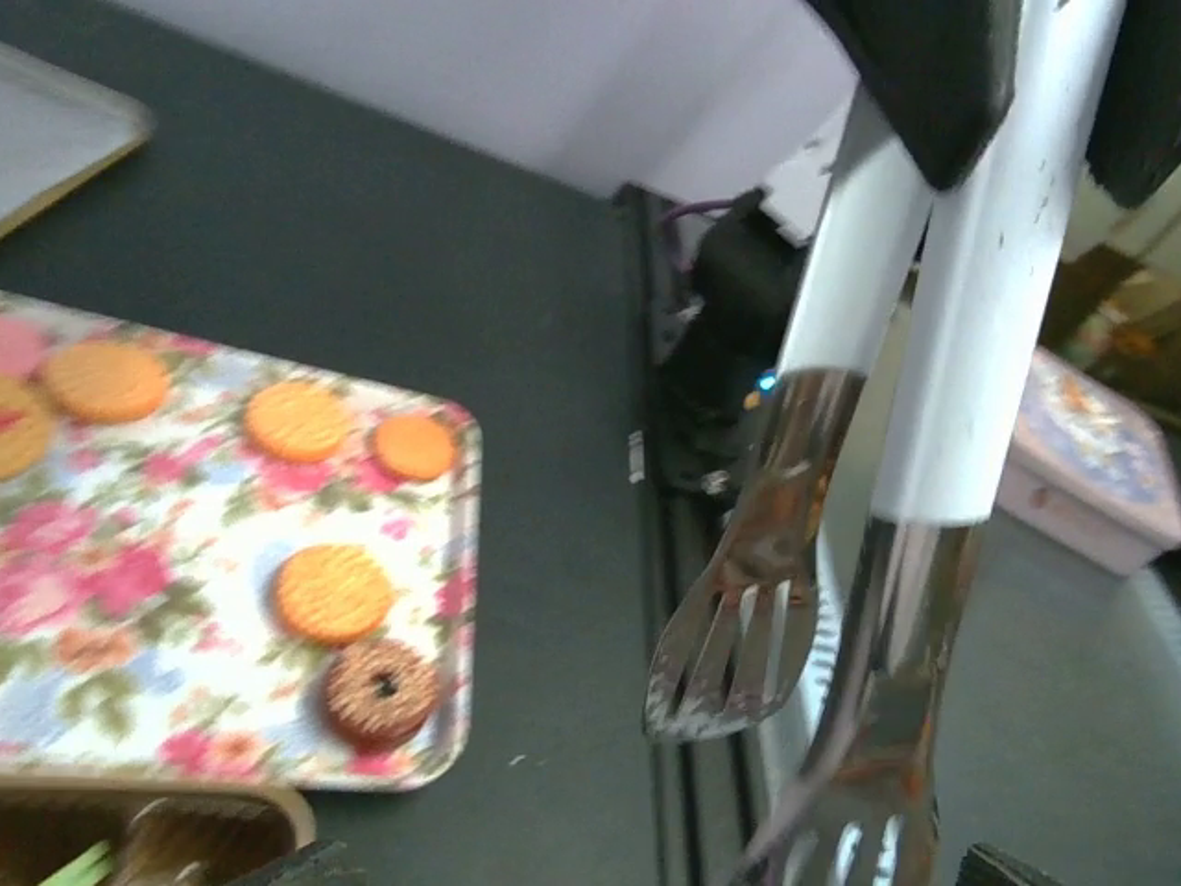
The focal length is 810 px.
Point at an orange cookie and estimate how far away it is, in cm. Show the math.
Position in the image: (331, 582)
Edge pixels: (274, 595), (393, 595)
Apparent size = 393 - 274 = 119 px
Real size ~ 4.8 cm
Distance from the camera = focal length * real size / apparent size = 810 * 4.8 / 119 = 32.7 cm
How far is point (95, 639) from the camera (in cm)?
29.3
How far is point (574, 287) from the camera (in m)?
0.608
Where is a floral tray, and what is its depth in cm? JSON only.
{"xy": [82, 650], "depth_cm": 28.8}
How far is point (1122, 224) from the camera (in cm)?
293.6
